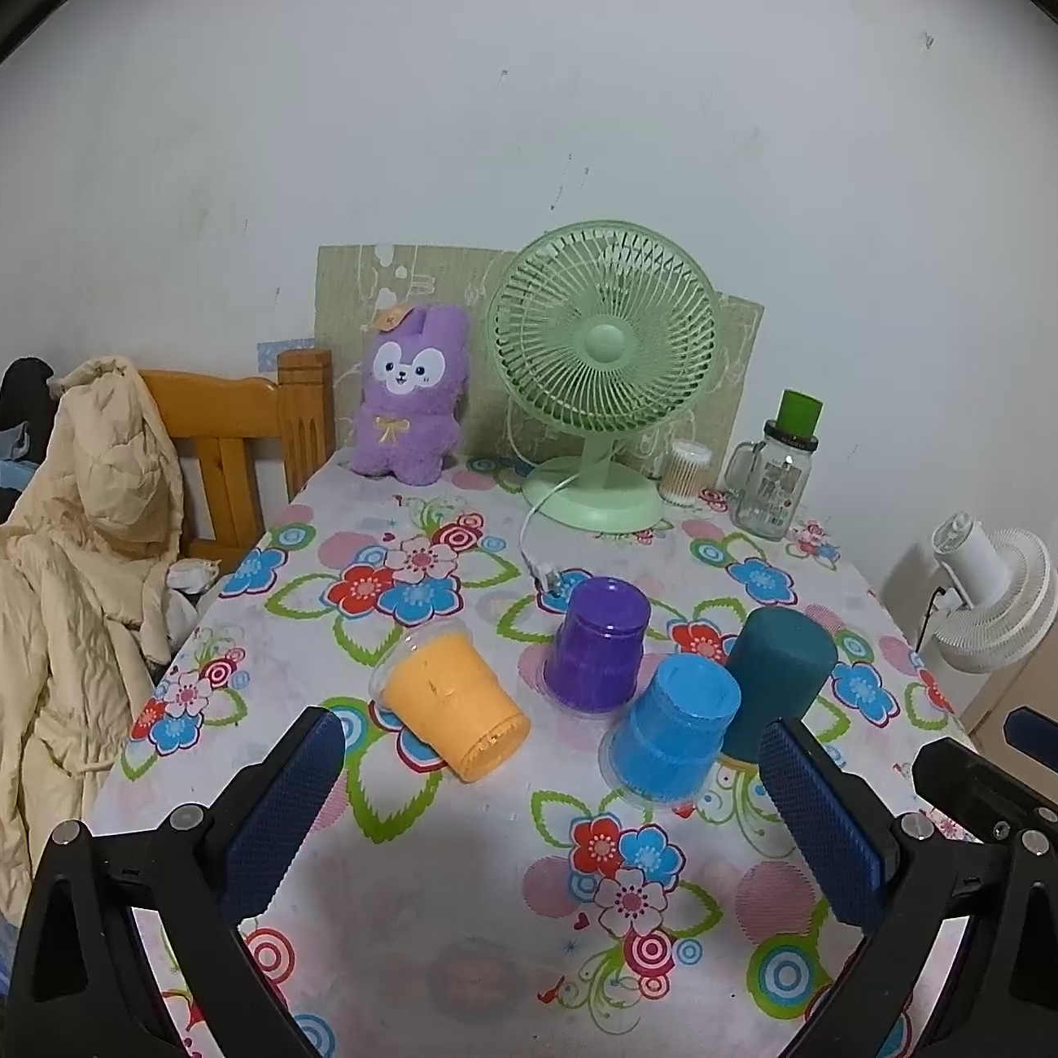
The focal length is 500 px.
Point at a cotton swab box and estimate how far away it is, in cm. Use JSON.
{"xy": [685, 473], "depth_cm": 62.2}
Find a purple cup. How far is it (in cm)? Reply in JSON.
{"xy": [600, 644], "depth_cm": 30.6}
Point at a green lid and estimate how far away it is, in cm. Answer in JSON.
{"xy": [800, 414], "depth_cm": 52.5}
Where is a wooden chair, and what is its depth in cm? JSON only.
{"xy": [233, 440], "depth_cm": 61.1}
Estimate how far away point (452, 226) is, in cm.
51.0
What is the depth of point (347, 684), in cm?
32.9
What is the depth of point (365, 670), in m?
0.34
